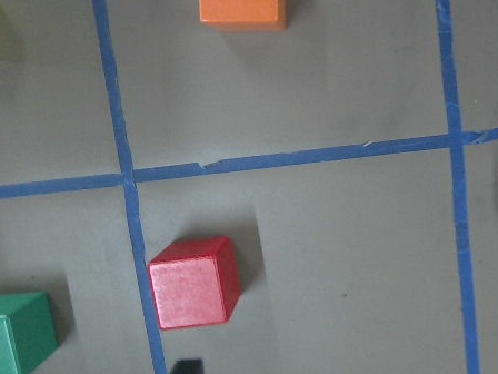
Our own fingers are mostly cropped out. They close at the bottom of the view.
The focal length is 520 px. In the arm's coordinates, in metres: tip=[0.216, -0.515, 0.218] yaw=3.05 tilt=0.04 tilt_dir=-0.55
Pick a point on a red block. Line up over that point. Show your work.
Red block: pixel (195, 279)
Where the gripper would land: (346, 228)
Offset right in the picture ≈ -0.101 m
Offset up in the picture ≈ -0.024 m
Picture right, in the arm's axes = (cos(yaw), sin(yaw)) = (cos(3.05), sin(3.05)) = (-0.996, 0.091)
Picture up, in the arm's axes = (-sin(yaw), cos(yaw)) = (-0.091, -0.996)
Move = offset right · picture right + offset up · picture up = -0.101 · (-0.996, 0.091) + (-0.024) · (-0.091, -0.996) = (0.103, 0.015) m
New position = tip + move = (0.216, -0.515) + (0.103, 0.015) = (0.319, -0.500) m
Distance to move = √(0.103² + 0.015²) = 0.104 m
Already lined up (within 0.02 m)? 0.104 ≥ 0.02, so no
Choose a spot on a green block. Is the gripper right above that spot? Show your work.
Green block: pixel (7, 330)
Where the gripper would land: (346, 228)
Offset right in the picture ≈ -0.234 m
Offset up in the picture ≈ -0.059 m
Picture right, in the arm's axes = (cos(yaw), sin(yaw)) = (cos(3.05), sin(3.05)) = (-0.996, 0.091)
Picture up, in the arm's axes = (-sin(yaw), cos(yaw)) = (-0.091, -0.996)
Move = offset right · picture right + offset up · picture up = -0.234 · (-0.996, 0.091) + (-0.059) · (-0.091, -0.996) = (0.238, 0.037) m
New position = tip + move = (0.216, -0.515) + (0.238, 0.037) = (0.454, -0.478) m
Distance to move = √(0.238² + 0.037²) = 0.241 m
Lined up (within 0.02 m)? 0.241 ≥ 0.02, so no
